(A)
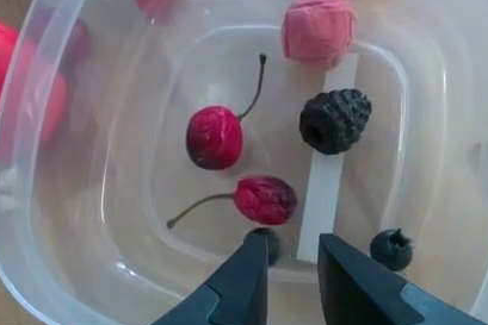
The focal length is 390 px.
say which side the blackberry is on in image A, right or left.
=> right
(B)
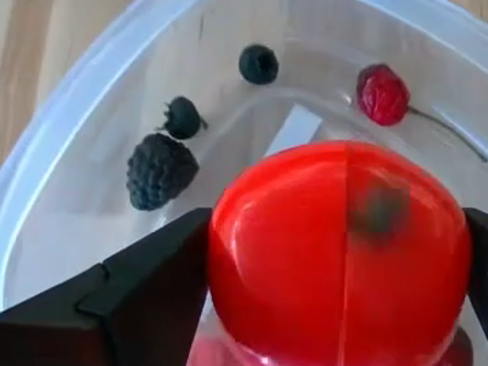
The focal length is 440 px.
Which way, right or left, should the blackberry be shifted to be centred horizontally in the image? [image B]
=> right
